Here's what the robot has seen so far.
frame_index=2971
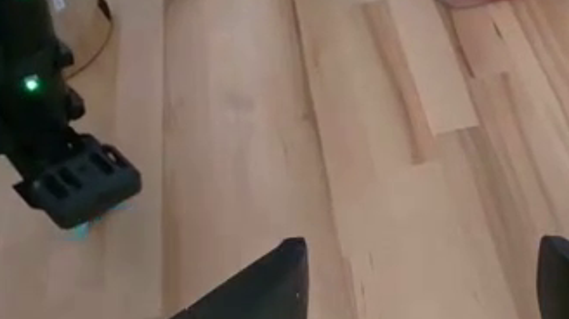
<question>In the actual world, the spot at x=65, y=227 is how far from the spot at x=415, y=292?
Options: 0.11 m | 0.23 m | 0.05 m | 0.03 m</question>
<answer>0.23 m</answer>
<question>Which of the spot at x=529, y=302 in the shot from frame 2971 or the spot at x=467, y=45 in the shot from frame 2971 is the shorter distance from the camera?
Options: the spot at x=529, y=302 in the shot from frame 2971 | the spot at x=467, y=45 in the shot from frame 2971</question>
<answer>the spot at x=529, y=302 in the shot from frame 2971</answer>
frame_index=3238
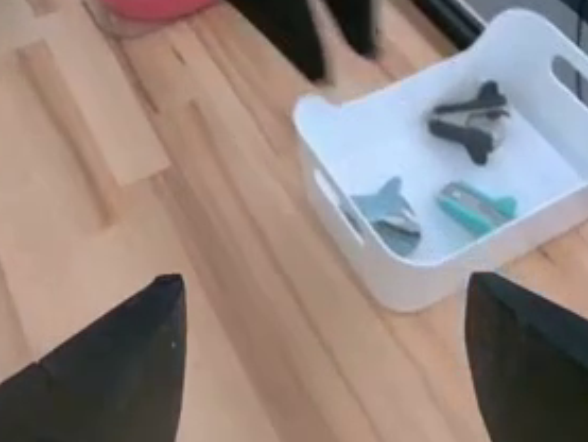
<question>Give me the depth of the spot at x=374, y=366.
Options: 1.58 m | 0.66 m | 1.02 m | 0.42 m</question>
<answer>0.42 m</answer>
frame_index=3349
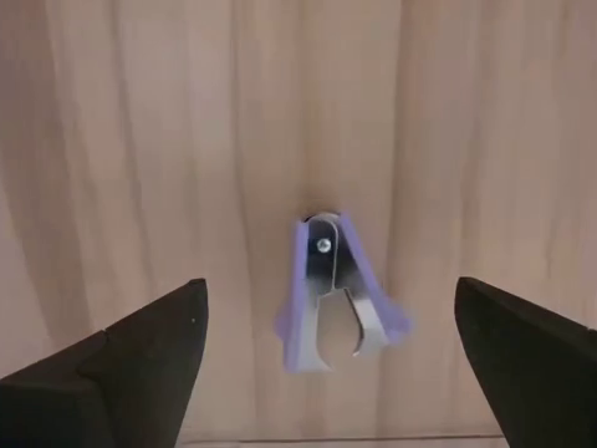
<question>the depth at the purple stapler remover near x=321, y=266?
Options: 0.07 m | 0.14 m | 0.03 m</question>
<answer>0.14 m</answer>
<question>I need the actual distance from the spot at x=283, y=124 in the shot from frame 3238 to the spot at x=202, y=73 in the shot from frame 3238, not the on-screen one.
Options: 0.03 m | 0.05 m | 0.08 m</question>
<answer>0.08 m</answer>
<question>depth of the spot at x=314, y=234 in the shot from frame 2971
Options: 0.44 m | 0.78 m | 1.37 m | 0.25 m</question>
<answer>0.44 m</answer>
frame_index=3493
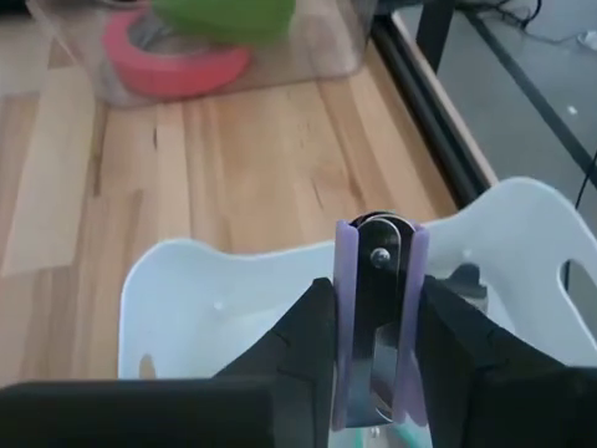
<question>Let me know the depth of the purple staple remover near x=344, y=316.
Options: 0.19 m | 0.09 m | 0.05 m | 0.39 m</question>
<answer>0.09 m</answer>
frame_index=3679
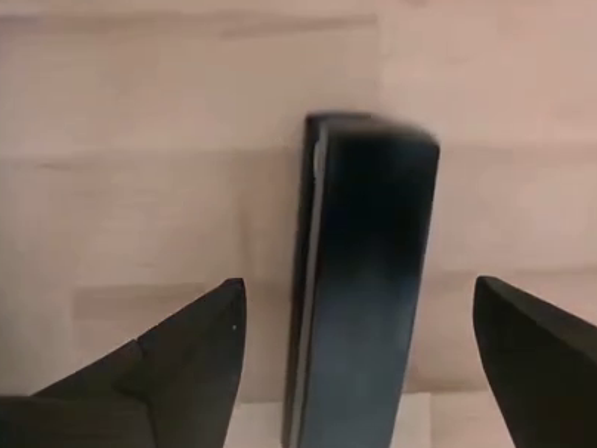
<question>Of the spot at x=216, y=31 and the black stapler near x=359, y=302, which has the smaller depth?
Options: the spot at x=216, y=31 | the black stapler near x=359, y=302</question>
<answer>the black stapler near x=359, y=302</answer>
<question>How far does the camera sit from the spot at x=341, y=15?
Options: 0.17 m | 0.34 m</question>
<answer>0.17 m</answer>
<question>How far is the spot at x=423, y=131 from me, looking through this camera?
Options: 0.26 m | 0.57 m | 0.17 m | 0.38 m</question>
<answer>0.17 m</answer>
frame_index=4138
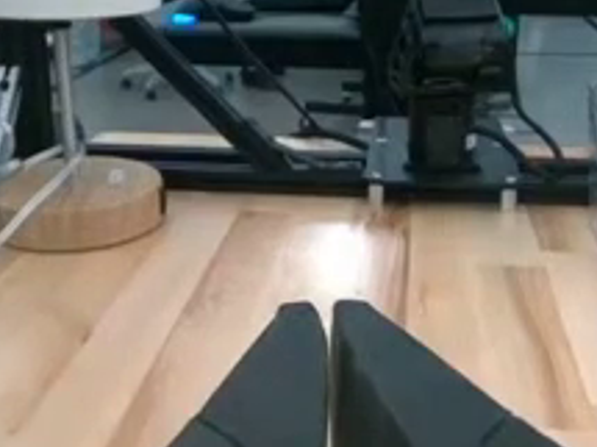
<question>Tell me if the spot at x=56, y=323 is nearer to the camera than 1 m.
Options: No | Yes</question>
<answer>Yes</answer>
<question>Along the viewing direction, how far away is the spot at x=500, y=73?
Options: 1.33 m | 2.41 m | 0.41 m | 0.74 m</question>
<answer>0.74 m</answer>
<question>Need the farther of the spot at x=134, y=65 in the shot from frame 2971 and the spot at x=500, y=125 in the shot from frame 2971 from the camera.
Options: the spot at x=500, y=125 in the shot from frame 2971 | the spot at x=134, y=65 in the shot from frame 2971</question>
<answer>the spot at x=134, y=65 in the shot from frame 2971</answer>
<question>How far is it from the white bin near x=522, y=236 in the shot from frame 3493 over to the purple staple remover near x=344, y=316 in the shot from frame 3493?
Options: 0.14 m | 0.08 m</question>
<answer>0.14 m</answer>
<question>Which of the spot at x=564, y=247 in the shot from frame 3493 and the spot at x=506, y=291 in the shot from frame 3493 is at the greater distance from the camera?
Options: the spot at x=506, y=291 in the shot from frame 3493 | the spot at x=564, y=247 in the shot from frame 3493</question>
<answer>the spot at x=506, y=291 in the shot from frame 3493</answer>
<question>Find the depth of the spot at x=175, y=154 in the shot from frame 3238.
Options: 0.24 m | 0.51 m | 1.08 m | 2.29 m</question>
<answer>0.51 m</answer>
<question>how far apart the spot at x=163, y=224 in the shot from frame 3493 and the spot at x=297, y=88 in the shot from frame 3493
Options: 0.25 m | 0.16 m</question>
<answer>0.16 m</answer>
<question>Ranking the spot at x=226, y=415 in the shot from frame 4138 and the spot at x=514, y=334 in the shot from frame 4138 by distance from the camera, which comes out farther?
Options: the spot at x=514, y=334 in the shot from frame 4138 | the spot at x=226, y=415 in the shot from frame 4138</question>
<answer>the spot at x=514, y=334 in the shot from frame 4138</answer>
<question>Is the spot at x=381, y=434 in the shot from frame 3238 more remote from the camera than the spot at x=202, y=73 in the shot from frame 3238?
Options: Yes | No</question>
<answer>No</answer>
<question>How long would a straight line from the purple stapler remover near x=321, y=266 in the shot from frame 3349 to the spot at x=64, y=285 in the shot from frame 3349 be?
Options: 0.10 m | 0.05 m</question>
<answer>0.10 m</answer>
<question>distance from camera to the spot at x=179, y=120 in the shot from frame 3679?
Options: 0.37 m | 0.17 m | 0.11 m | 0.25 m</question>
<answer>0.17 m</answer>
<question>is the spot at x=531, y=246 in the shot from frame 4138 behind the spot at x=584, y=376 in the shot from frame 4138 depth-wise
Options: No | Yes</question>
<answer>Yes</answer>
